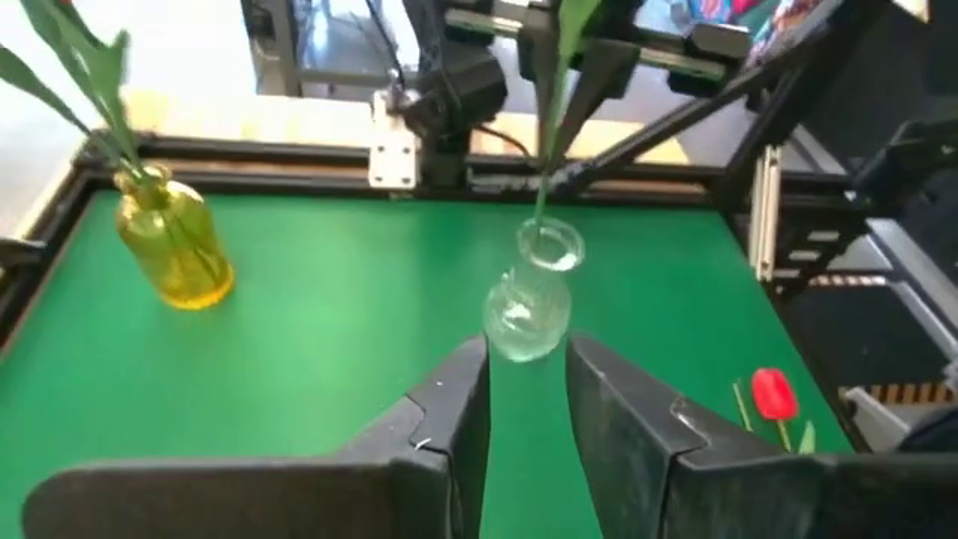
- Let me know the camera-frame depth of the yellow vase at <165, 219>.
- About 0.370 meters.
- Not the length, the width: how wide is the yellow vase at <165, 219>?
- About 0.068 meters.
